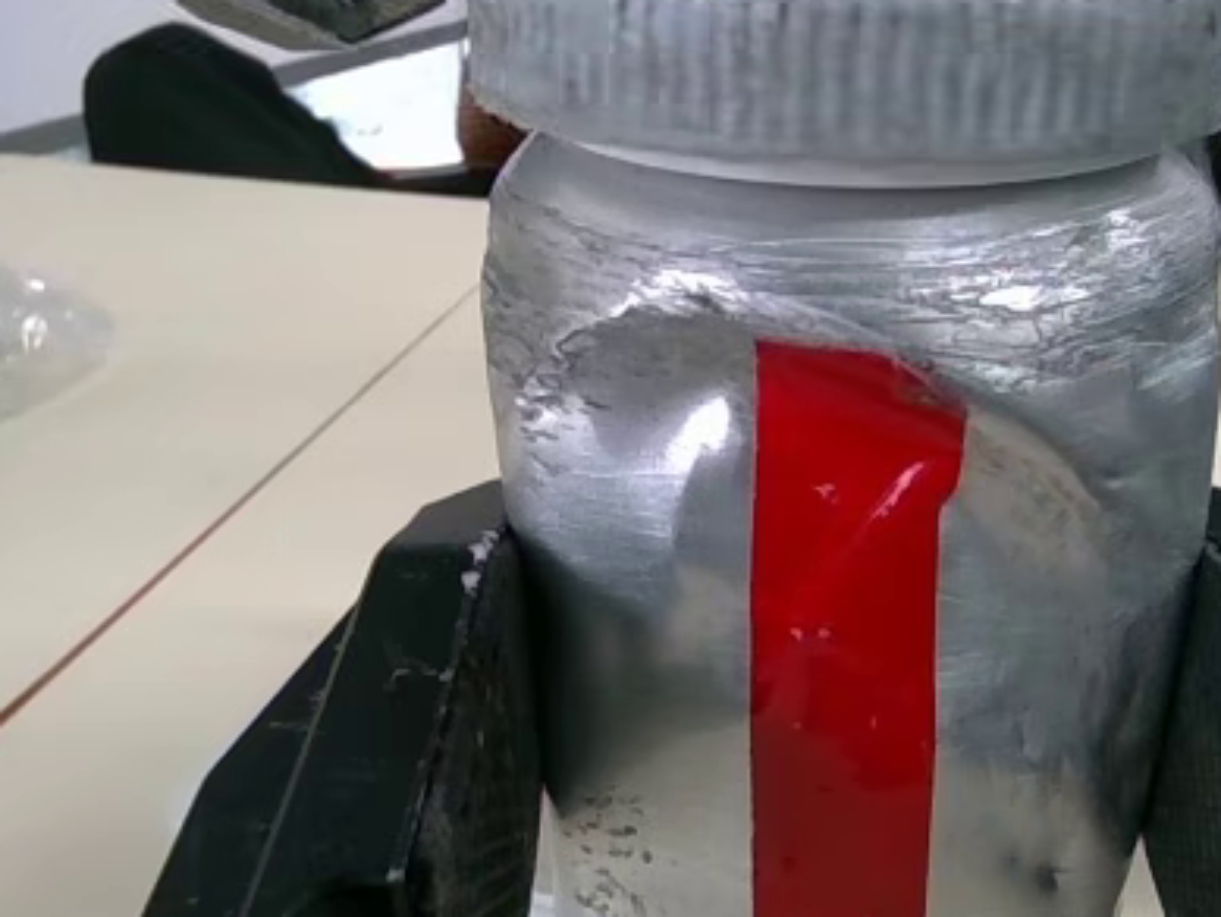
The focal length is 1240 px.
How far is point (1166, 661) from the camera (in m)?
0.079
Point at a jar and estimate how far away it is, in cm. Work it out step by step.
Pixel: (836, 689)
Opposite edges: (519, 535), (1200, 535)
Apparent size = 1200 − 519 = 681 px
Physical size ≈ 4.3 cm
Depth = focal length × physical size / apparent size = 1240 × 4.3 / 681 = 7.8 cm
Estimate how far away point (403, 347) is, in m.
0.503
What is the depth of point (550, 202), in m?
0.073
